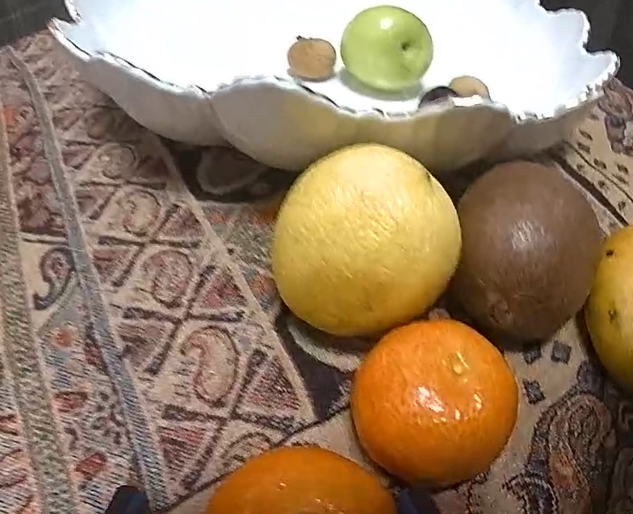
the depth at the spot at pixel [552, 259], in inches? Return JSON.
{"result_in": 5.7}
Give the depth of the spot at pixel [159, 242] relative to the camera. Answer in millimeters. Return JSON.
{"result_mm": 188}
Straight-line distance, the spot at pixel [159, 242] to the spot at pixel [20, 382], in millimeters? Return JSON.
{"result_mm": 75}
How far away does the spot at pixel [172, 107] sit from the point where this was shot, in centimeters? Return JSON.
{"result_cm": 16.9}
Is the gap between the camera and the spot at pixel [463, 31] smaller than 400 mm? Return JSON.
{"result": true}
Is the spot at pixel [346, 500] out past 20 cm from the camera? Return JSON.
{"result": false}
